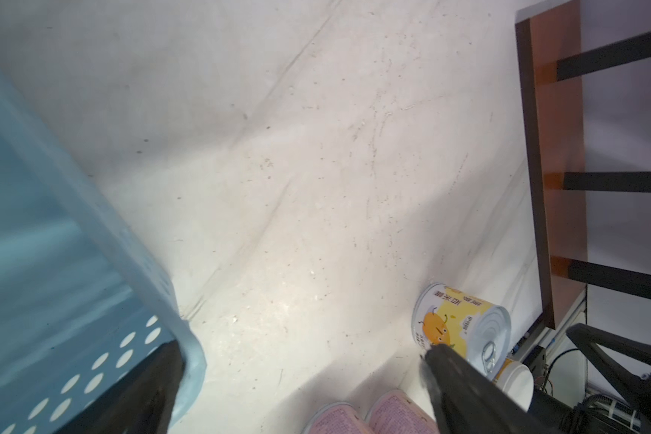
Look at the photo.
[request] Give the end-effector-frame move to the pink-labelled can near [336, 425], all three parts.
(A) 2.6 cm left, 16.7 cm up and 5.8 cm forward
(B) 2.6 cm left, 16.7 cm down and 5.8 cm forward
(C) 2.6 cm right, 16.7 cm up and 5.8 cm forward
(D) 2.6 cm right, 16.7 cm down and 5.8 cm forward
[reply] D
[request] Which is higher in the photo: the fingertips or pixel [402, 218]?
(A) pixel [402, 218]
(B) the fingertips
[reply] A
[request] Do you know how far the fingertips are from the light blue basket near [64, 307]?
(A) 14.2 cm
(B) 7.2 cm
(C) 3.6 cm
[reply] A
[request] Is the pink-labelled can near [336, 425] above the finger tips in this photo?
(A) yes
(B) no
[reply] B
